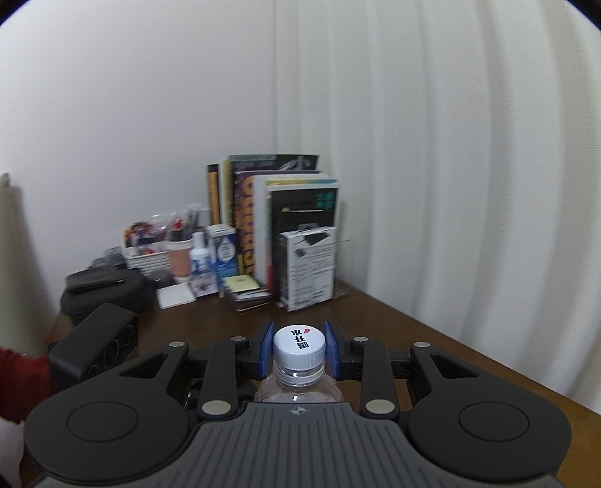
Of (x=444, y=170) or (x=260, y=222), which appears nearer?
(x=444, y=170)

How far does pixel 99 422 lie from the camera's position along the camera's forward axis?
4.2 cm

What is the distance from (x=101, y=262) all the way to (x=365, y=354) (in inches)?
31.36

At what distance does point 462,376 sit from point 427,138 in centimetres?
48.6

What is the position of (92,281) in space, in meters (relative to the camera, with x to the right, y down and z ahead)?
(-0.431, 0.044, 0.460)

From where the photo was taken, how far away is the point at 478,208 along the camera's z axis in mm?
398

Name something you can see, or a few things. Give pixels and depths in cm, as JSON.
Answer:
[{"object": "black case", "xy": [105, 293], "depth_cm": 45.5}, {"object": "white cap", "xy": [299, 347], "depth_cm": 12.2}, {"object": "white box", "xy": [310, 267], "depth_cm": 52.1}]

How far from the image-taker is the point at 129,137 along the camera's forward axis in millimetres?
639

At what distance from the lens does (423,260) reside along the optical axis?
503 mm

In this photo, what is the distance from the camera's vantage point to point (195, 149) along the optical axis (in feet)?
2.46

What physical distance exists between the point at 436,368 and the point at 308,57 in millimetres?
803

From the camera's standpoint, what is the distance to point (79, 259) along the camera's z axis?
2.145ft

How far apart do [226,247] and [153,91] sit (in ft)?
1.78

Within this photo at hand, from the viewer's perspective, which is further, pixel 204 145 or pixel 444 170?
pixel 204 145

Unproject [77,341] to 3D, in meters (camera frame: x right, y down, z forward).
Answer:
(-0.147, 0.053, 0.135)

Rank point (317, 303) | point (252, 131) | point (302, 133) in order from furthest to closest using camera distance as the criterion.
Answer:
point (252, 131) > point (302, 133) > point (317, 303)

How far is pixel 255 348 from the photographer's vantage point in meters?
0.10

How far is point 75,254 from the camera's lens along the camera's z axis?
644 mm
